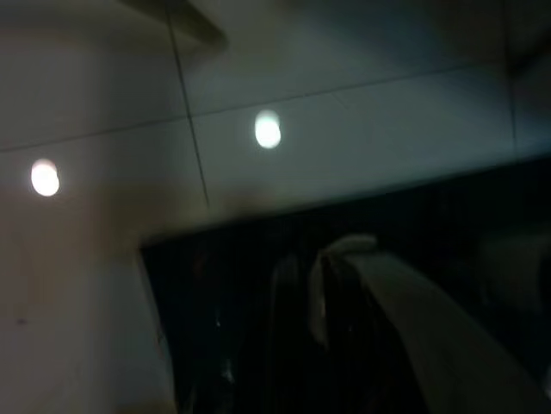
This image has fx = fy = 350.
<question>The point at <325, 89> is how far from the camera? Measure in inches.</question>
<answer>About 23.6 in.</answer>
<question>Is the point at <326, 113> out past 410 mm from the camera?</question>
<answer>Yes.</answer>
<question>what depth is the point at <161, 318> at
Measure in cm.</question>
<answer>About 59.9 cm.</answer>
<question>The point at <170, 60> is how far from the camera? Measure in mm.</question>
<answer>About 563 mm.</answer>
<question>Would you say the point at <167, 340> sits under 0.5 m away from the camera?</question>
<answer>No.</answer>
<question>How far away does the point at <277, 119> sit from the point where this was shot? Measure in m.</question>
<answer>About 0.598 m.</answer>
